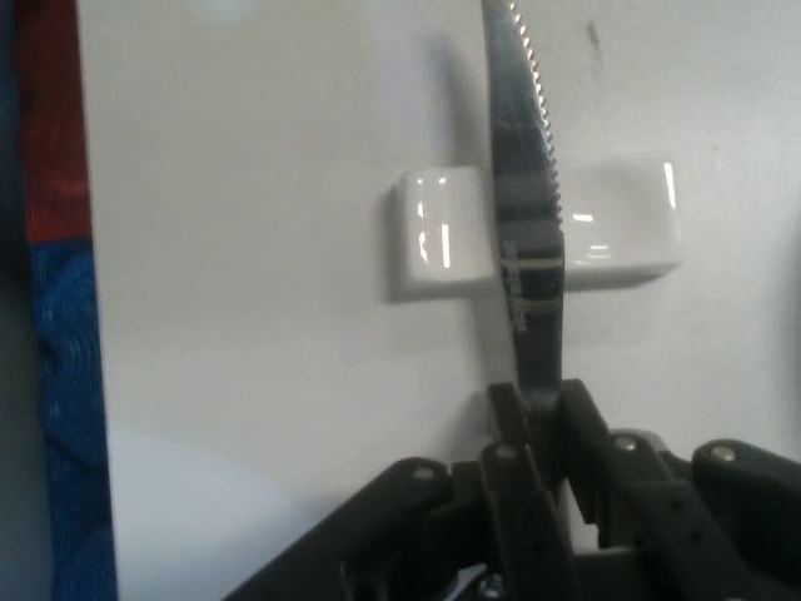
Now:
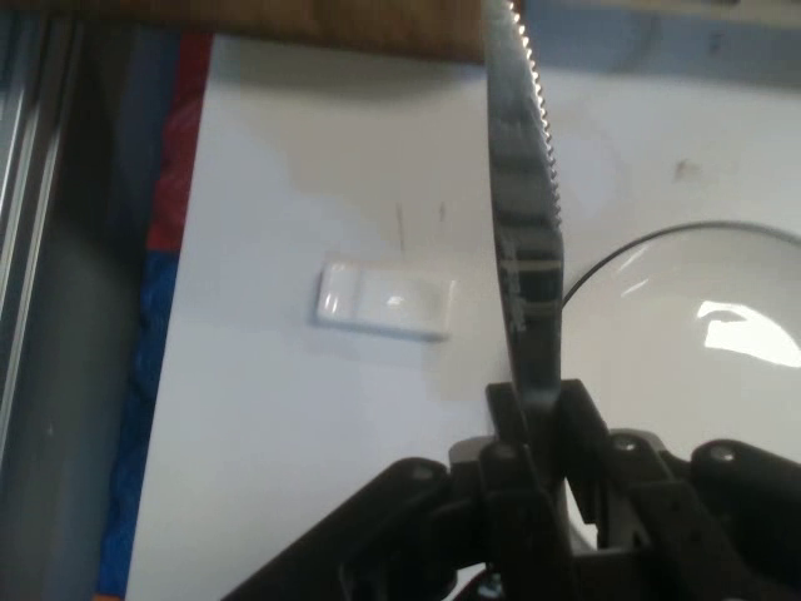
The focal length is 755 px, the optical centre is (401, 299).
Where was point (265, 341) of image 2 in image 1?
[308, 349]
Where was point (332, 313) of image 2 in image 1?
[437, 268]
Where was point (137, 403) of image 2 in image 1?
[67, 474]
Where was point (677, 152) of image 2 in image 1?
out of view
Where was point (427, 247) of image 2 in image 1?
[579, 107]
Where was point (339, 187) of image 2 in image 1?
[382, 25]
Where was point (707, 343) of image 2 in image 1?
out of view
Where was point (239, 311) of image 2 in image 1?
[242, 302]
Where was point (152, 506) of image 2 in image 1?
out of view
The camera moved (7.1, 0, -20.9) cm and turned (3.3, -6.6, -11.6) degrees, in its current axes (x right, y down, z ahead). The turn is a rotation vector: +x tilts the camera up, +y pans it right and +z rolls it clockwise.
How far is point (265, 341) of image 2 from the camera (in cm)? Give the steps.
Match in image 1: (308, 349)
Lens distortion: small
Corrected for the turn = (308, 349) rotated by (-3.3, 6.6, 11.6) degrees = (382, 381)
Parallax in x = 382 - 265 = 117 px
Pixels from centre = 382 - 401 = -19 px
Depth = (focal length · move right - pixels from centre · move ahead) / parallax = (755 · 7.1 - (-19) · (-20.9)) / 117 = (5360.5 - 397.1) / 117 = 4963.4 / 117 = 42.4 cm
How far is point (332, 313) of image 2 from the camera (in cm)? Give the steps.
Match in image 1: (437, 268)
Lens distortion: small
Corrected for the turn = (437, 268) rotated by (-3.3, 6.6, 11.6) degrees = (526, 328)
Parallax in x = 526 - 332 = 194 px
Pixels from centre = 526 - 401 = 125 px
Depth = (focal length · move right - pixels from centre · move ahead) / parallax = (755 · 7.1 - 125 · (-20.9)) / 194 = (5360.5 - (-2612.5)) / 194 = 7973 / 194 = 41.1 cm
